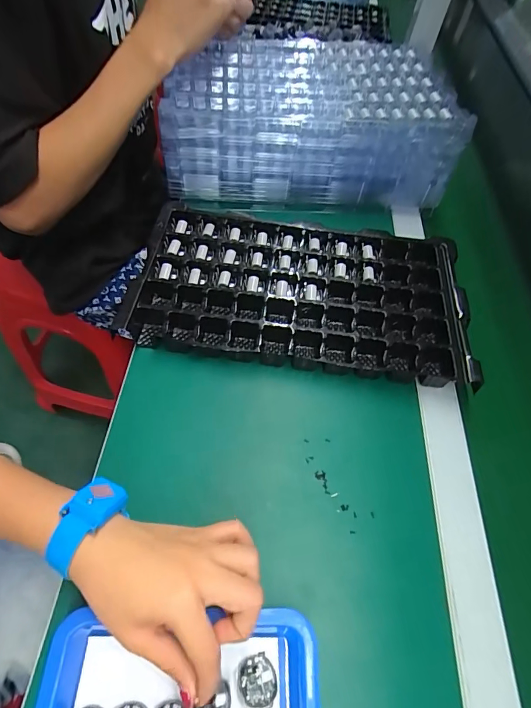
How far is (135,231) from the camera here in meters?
0.618

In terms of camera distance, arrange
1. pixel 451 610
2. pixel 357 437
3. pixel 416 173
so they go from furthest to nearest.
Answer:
1. pixel 416 173
2. pixel 357 437
3. pixel 451 610

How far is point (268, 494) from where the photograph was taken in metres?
0.346

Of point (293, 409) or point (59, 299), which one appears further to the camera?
point (59, 299)

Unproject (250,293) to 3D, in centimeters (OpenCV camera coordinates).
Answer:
(-1.6, -6.6, 43.4)

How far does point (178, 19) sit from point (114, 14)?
0.222ft

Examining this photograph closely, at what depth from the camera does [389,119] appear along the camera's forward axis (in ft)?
1.557

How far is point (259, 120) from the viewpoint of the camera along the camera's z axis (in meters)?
0.456

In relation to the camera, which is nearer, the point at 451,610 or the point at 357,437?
the point at 451,610

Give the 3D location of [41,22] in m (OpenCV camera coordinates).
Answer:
(-0.216, -0.320, 0.382)

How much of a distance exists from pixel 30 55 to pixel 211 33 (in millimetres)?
221

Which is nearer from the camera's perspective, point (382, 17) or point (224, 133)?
point (224, 133)

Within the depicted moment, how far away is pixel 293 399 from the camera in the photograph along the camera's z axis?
39.6 cm

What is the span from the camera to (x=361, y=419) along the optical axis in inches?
15.15

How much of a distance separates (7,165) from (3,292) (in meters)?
0.452

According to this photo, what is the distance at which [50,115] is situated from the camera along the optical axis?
15.72 inches

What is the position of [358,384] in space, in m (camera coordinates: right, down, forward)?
(0.096, 0.032, 0.407)

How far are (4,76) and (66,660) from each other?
0.472 metres

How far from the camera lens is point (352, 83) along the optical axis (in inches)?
20.65

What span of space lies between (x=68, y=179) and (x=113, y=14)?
17.9 centimetres

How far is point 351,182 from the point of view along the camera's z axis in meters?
0.518

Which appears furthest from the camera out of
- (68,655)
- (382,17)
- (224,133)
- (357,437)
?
(382,17)

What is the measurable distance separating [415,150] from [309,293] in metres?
0.245
